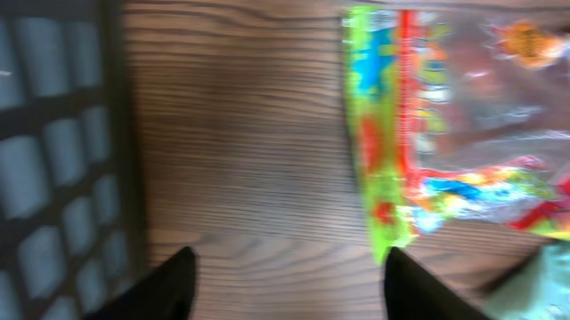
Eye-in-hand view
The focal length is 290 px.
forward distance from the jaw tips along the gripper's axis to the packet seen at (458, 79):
0.078m
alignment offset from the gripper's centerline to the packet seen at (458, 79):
right by 0.088m and up by 0.045m
